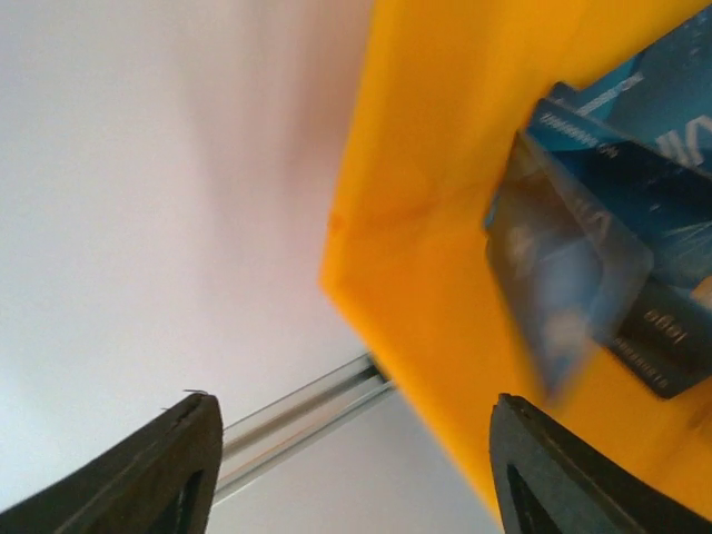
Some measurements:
Would you say the end effector should go up or down, in its camera view, to point directly at the yellow plastic bin located at (445, 223)? -> up
Does the TCP fall short of the yellow plastic bin located at (445, 223) after 60 mm along its heading? -> yes
Compared with the jaws, is the yellow plastic bin located at (445, 223) on the left or the right? -> right
